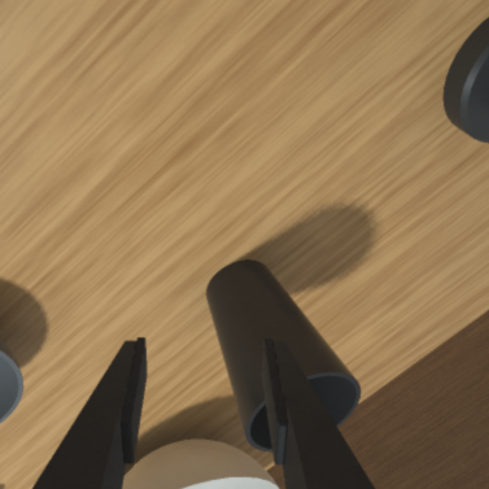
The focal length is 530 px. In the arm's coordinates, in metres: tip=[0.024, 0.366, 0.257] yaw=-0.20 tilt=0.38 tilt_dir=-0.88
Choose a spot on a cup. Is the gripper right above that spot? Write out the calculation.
Cup: pixel (271, 314)
Where the gripper would land: (98, 79)
Offset right in the image ≈ 0.083 m
Offset up in the image ≈ -0.140 m
Image right, in the arm's axes = (cos(yaw), sin(yaw)) = (cos(-0.20), sin(-0.20)) = (0.980, -0.199)
Image up, in the arm's axes = (-sin(yaw), cos(yaw)) = (0.199, 0.980)
Move = offset right × image right + offset up × image up = 0.083 × (0.980, -0.199) + (-0.140) × (0.199, 0.980) = (0.053, -0.154) m
New position = tip + move = (0.024, 0.366) + (0.053, -0.154) = (0.077, 0.212) m
Length of the move = √(0.053² + (-0.154)²) = 0.163 m
Lined up (within 0.02 m)? 0.163 ≥ 0.02, so no
